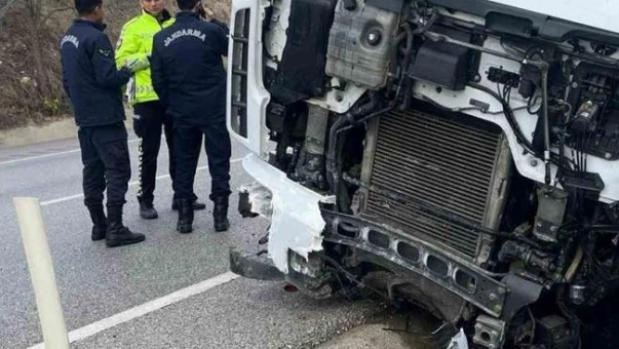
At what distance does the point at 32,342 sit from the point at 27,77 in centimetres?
1310

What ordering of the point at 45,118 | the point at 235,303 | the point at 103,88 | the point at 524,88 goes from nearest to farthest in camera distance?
the point at 524,88 < the point at 235,303 < the point at 103,88 < the point at 45,118

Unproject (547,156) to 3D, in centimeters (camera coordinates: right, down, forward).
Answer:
(102, -7, 347)

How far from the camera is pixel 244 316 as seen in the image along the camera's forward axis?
184 inches

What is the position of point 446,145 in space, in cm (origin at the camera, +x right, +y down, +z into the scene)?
(64, -14, 387)

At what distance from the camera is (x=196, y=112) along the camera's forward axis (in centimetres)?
604

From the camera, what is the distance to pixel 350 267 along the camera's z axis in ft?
14.2

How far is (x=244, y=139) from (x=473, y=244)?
1399mm

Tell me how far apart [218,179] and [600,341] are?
3.09m

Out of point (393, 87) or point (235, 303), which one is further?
point (235, 303)

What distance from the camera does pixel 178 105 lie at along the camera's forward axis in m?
6.06

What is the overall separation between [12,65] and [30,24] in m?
1.08

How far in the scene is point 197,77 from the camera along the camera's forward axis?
6.00 meters

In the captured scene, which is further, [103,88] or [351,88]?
[103,88]

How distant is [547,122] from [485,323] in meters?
0.94

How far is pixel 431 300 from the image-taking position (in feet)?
13.2

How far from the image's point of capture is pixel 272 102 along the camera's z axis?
4338mm

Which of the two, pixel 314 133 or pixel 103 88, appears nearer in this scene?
pixel 314 133

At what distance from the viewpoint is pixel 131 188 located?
8.43 meters

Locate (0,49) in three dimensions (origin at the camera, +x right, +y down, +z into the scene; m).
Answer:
(-6.09, -2.50, 17.19)

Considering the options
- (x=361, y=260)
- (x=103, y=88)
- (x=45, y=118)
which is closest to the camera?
(x=361, y=260)

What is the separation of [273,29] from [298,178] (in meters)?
0.78

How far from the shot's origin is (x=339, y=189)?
4.26 metres
